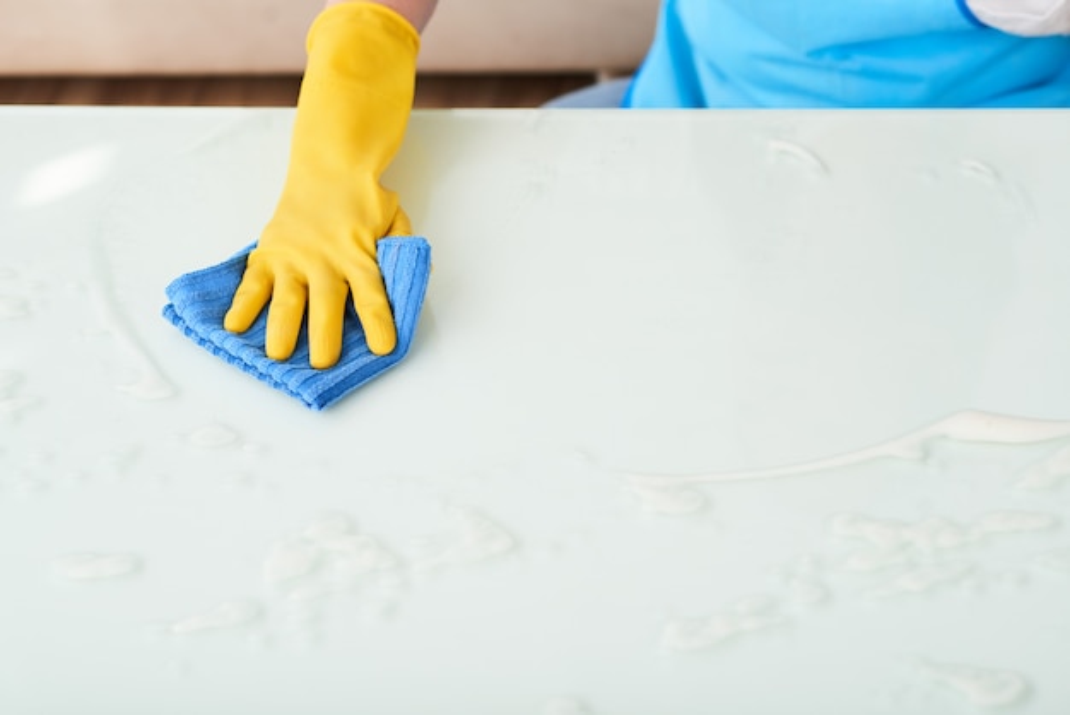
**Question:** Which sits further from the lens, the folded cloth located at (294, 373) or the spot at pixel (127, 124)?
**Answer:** The spot at pixel (127, 124) is further.

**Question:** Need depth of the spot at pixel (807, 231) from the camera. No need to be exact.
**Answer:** Close to 1.5 m.

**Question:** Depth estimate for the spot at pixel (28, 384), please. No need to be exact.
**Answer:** About 1.4 m from the camera.

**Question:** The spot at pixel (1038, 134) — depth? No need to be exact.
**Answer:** I'd estimate 1.6 m.

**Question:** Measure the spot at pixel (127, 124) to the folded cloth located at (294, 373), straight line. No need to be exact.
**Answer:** Somewhere around 0.4 m.

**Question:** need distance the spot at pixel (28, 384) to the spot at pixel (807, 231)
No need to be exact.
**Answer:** Roughly 0.6 m in a straight line.

